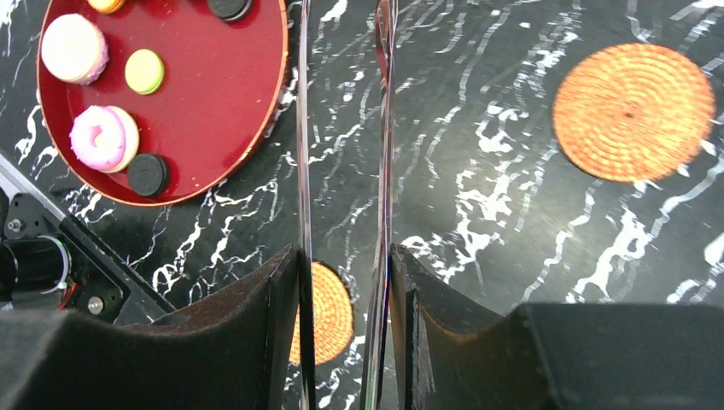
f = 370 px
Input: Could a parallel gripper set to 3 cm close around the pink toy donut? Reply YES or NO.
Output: NO.
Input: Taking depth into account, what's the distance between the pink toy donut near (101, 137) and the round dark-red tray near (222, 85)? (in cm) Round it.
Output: 14 cm.
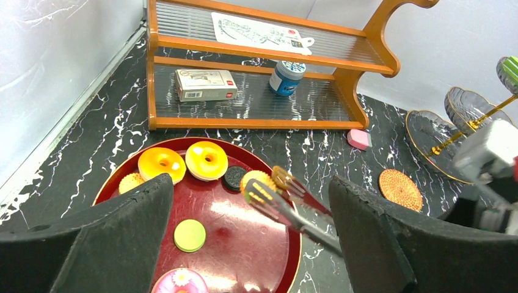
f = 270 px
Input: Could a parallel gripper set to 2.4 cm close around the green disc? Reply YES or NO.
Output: NO.
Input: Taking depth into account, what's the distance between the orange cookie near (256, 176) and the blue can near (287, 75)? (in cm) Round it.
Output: 32 cm.
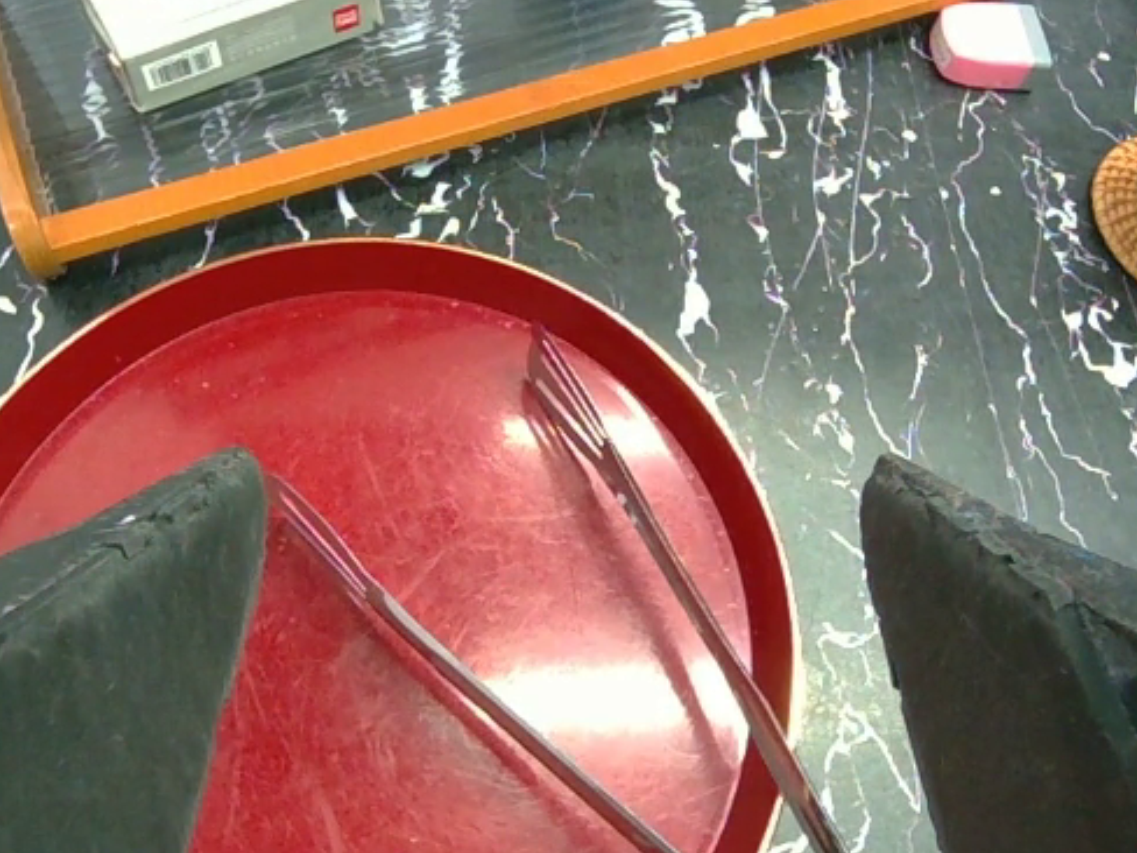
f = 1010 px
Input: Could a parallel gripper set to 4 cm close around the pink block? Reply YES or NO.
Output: NO.
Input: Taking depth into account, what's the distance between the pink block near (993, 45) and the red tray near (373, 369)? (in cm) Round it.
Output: 34 cm.
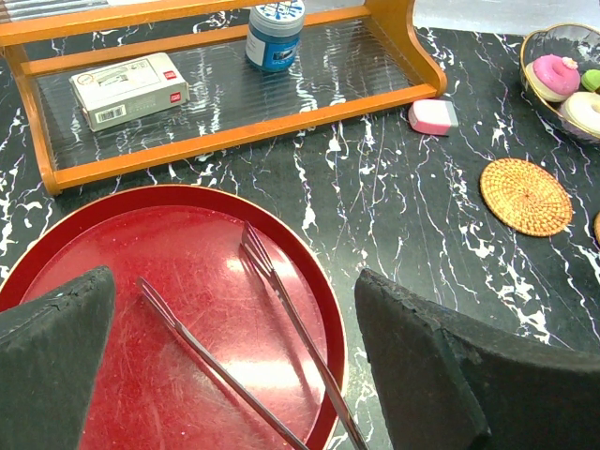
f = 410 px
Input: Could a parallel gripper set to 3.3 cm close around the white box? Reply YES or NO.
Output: NO.
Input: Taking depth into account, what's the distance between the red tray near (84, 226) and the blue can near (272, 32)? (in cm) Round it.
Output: 30 cm.
